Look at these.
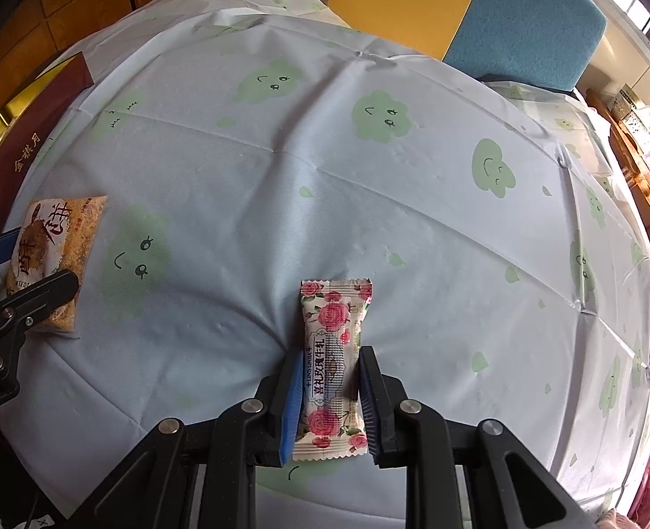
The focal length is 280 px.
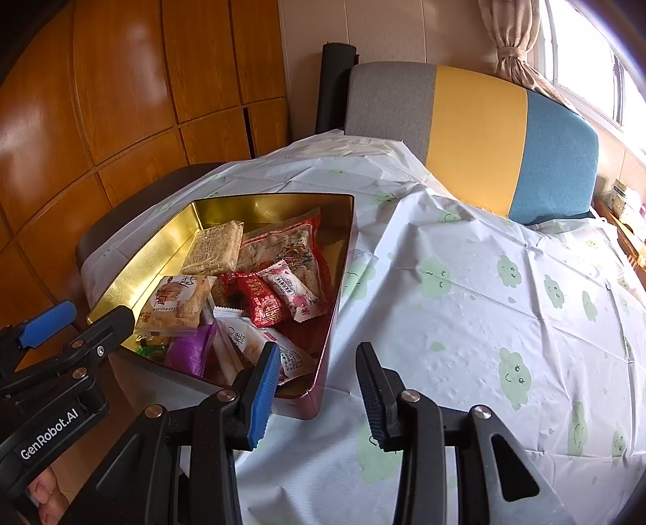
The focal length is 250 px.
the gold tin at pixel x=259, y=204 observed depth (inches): 14.1
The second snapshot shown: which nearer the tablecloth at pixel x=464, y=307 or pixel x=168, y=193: tablecloth at pixel x=464, y=307
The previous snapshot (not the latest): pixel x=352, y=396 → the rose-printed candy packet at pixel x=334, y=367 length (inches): 0.6
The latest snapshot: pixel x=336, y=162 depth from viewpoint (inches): 21.5
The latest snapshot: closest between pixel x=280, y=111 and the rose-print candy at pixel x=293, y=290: rose-print candy at pixel x=293, y=290
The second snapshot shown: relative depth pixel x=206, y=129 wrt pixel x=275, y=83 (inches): -7.5
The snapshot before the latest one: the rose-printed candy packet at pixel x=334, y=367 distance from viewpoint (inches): 4.2
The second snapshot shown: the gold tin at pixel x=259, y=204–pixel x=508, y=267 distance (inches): 15.2
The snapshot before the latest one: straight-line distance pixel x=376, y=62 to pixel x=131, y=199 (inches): 9.5
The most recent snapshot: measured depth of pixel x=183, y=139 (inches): 31.4
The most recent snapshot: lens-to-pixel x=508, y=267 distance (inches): 11.0
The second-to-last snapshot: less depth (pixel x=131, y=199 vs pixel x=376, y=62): pixel x=131, y=199
